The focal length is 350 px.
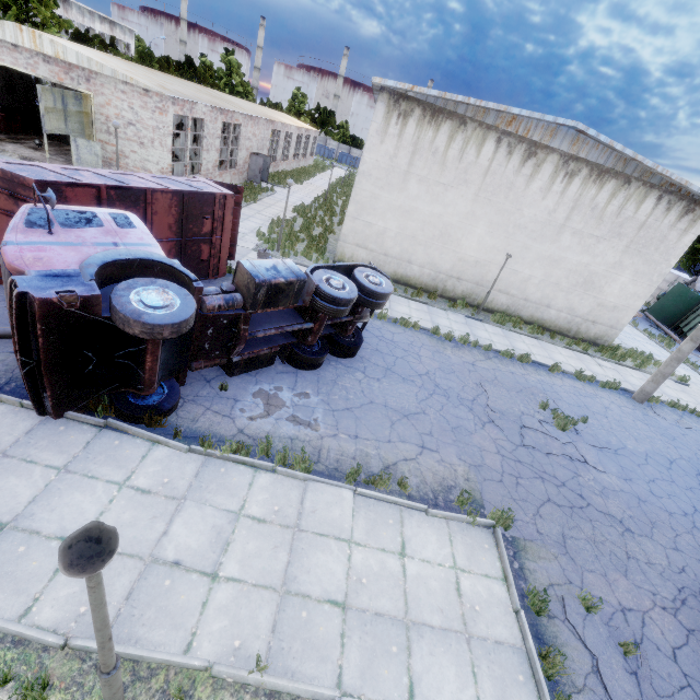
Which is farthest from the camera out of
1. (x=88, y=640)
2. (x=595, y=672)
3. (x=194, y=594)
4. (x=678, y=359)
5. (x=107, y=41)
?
(x=107, y=41)

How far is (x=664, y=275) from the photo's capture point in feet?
58.3

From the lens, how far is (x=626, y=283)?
18125 millimetres

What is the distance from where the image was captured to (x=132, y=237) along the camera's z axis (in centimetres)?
673

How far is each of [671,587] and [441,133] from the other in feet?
55.5

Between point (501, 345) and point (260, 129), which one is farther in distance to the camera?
point (260, 129)

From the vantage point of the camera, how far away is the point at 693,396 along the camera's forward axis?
1780 centimetres

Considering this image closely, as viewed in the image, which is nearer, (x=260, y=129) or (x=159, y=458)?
(x=159, y=458)

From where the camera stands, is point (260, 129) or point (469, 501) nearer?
point (469, 501)

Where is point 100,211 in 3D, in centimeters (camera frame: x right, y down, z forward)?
(-497, -275, 696)

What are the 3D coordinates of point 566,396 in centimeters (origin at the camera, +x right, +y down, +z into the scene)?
(837, 180, 1356)

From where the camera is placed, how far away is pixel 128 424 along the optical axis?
6898 millimetres

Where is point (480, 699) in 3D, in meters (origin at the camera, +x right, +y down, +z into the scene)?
(1.82, 4.86, 4.87)

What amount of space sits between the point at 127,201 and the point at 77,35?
1429 inches

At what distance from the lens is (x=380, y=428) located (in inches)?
352

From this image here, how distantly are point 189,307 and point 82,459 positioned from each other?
322cm

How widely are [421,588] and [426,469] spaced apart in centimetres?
267

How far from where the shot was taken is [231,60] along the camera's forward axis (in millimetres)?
56219

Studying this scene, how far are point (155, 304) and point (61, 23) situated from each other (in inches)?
1436

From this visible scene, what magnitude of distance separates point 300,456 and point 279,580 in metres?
2.19

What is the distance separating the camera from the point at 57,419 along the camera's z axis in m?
6.55

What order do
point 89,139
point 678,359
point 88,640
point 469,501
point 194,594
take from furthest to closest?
point 89,139
point 678,359
point 469,501
point 194,594
point 88,640

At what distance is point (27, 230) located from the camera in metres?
5.74
